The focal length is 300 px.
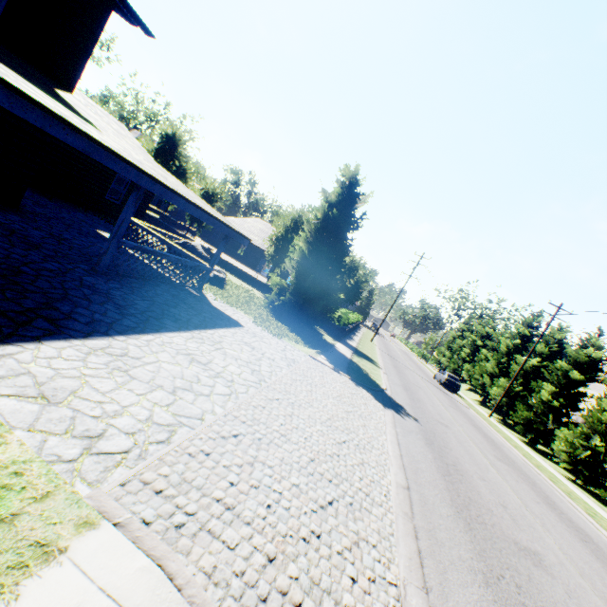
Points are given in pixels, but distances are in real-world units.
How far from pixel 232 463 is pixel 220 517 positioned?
2.97 feet

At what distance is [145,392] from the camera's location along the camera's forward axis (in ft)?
14.8

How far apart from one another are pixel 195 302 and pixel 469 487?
393 inches

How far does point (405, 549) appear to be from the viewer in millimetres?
4281

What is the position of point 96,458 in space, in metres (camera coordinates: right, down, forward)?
(-2.10, 1.57, 3.08)

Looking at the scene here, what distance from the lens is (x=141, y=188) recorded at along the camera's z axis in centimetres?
793

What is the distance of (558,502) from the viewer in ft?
39.2

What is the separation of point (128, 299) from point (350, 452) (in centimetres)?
635

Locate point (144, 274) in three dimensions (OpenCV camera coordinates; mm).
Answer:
(-5533, -1007, 10570)

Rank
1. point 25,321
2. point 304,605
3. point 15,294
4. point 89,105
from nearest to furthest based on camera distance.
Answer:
point 304,605 < point 25,321 < point 15,294 < point 89,105

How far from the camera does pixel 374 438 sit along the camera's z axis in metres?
7.55

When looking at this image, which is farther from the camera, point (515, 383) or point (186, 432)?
point (515, 383)

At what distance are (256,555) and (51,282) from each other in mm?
6407

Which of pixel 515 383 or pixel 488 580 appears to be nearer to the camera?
pixel 488 580

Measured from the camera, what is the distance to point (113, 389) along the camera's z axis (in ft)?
13.7

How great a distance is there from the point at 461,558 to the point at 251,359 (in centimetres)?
581

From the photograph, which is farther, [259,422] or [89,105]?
[89,105]

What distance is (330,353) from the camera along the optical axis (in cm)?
1501

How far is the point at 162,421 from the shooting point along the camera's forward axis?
13.5 ft

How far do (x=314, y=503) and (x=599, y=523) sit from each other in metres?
15.1

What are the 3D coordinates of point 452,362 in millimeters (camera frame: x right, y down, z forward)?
(23041, 9143, 46812)

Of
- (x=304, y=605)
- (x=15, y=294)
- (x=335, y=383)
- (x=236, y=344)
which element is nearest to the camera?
(x=304, y=605)

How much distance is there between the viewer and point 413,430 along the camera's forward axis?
10344 millimetres
